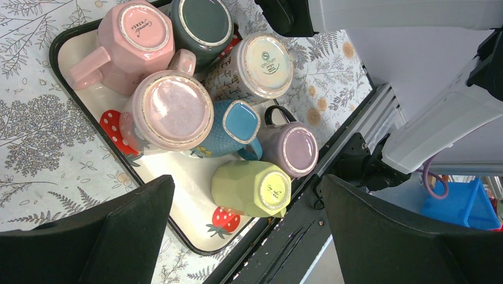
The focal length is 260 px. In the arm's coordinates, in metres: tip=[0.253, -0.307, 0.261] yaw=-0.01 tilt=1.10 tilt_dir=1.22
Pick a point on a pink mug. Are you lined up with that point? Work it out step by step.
Pink mug: pixel (133, 53)
Where the gripper would land if it went straight down: (154, 176)
Offset right in the image ~ -0.049 m
Offset up in the image ~ 0.120 m
Image right, in the arm's axes = (cos(yaw), sin(yaw)) = (cos(-0.01), sin(-0.01)) = (1.000, -0.010)
Image up, in the arm's axes = (-sin(yaw), cos(yaw)) = (0.010, 1.000)
Move = offset right * image right + offset up * image up = -0.049 * (1.000, -0.010) + 0.120 * (0.010, 1.000) = (-0.048, 0.120) m
Target = tip + move = (0.253, -0.307) + (-0.048, 0.120) = (0.205, -0.187) m
Distance to move = sqrt((-0.048)**2 + 0.120**2) = 0.129 m
Lined up (within 0.02 m)? 0.129 >= 0.02, so no
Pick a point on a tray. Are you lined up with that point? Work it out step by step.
Tray: pixel (194, 212)
Where the gripper would land if it went straight down: (154, 176)
Offset right in the image ~ 0.061 m
Offset up in the image ~ -0.053 m
Image right, in the arm's axes = (cos(yaw), sin(yaw)) = (cos(-0.01), sin(-0.01)) = (1.000, -0.010)
Image up, in the arm's axes = (-sin(yaw), cos(yaw)) = (0.010, 1.000)
Move = offset right * image right + offset up * image up = 0.061 * (1.000, -0.010) + (-0.053) * (0.010, 1.000) = (0.060, -0.054) m
Target = tip + move = (0.253, -0.307) + (0.060, -0.054) = (0.313, -0.361) m
Distance to move = sqrt(0.060**2 + (-0.054)**2) = 0.081 m
Lined up (within 0.02 m)? 0.081 >= 0.02, so no
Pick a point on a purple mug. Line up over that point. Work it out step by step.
Purple mug: pixel (287, 140)
Where the gripper would land if it went straight down: (154, 176)
Offset right in the image ~ 0.164 m
Offset up in the image ~ 0.053 m
Image right, in the arm's axes = (cos(yaw), sin(yaw)) = (cos(-0.01), sin(-0.01)) = (1.000, -0.010)
Image up, in the arm's axes = (-sin(yaw), cos(yaw)) = (0.010, 1.000)
Move = offset right * image right + offset up * image up = 0.164 * (1.000, -0.010) + 0.053 * (0.010, 1.000) = (0.165, 0.051) m
Target = tip + move = (0.253, -0.307) + (0.165, 0.051) = (0.418, -0.256) m
Distance to move = sqrt(0.165**2 + 0.051**2) = 0.173 m
Lined up before the move (within 0.02 m)? 0.173 >= 0.02, so no
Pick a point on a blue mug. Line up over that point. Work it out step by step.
Blue mug: pixel (236, 121)
Where the gripper would land if it went straight down: (154, 176)
Offset right in the image ~ 0.069 m
Offset up in the image ~ 0.067 m
Image right, in the arm's axes = (cos(yaw), sin(yaw)) = (cos(-0.01), sin(-0.01)) = (1.000, -0.010)
Image up, in the arm's axes = (-sin(yaw), cos(yaw)) = (0.010, 1.000)
Move = offset right * image right + offset up * image up = 0.069 * (1.000, -0.010) + 0.067 * (0.010, 1.000) = (0.070, 0.066) m
Target = tip + move = (0.253, -0.307) + (0.070, 0.066) = (0.323, -0.241) m
Distance to move = sqrt(0.070**2 + 0.066**2) = 0.096 m
Lined up before the move (within 0.02 m)? 0.096 >= 0.02, so no
